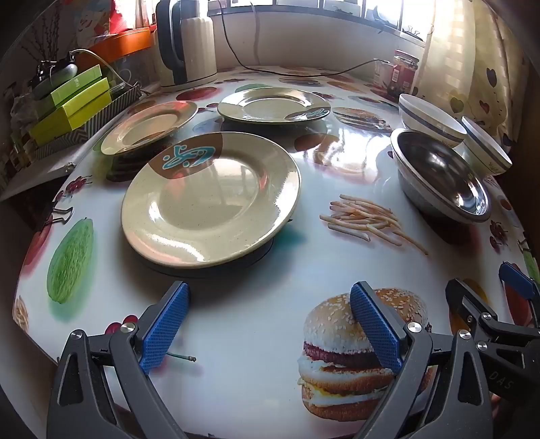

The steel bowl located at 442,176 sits 17.5 centimetres from the camera.
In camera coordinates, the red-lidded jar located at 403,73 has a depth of 31.4 centimetres.
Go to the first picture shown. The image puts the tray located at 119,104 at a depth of 33.3 centimetres.
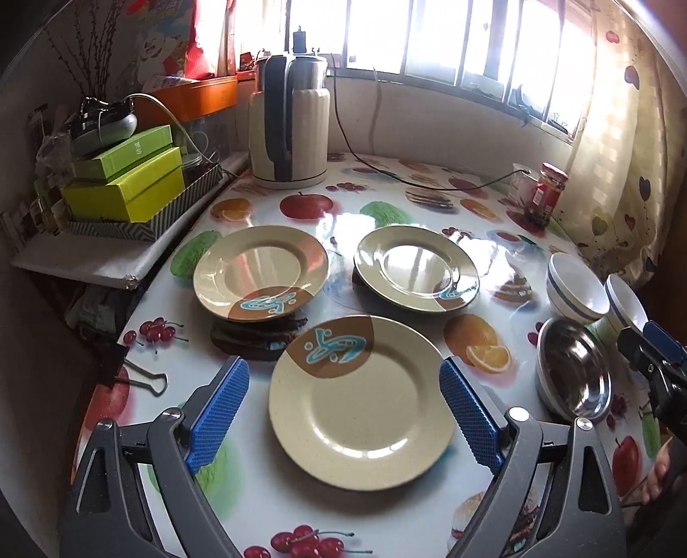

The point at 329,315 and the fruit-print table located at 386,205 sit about 24.3 centimetres from each other.
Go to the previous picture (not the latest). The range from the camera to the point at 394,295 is 11.3 centimetres.
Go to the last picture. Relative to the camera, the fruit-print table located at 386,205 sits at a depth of 41.5 centimetres.
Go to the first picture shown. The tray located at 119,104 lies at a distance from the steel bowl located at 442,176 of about 62.5 centimetres.
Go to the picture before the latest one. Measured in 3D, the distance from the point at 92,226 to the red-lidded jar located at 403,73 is 64.2 centimetres.
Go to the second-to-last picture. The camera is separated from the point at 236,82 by 36.9 centimetres.
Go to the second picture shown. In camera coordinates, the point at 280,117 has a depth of 29.4 centimetres.
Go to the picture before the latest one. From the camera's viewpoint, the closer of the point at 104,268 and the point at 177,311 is the point at 177,311.
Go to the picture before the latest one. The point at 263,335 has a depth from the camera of 10.3 centimetres.
